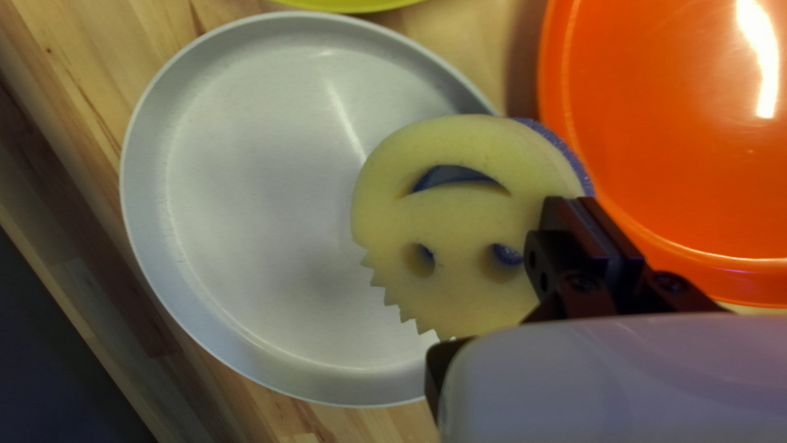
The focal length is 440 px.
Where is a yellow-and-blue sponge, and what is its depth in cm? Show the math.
Location: (458, 221)
Endpoints: (411, 319), (503, 118)
Size in the image = √((503 - 411)² + (319 - 118)²) = 221 px
Real size ≈ 9.1 cm
Depth = focal length · real size / size in the image = 440 · 9.1 / 221 = 18.1 cm
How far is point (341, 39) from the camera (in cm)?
22.5
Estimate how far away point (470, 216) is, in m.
0.162
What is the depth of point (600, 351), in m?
0.073
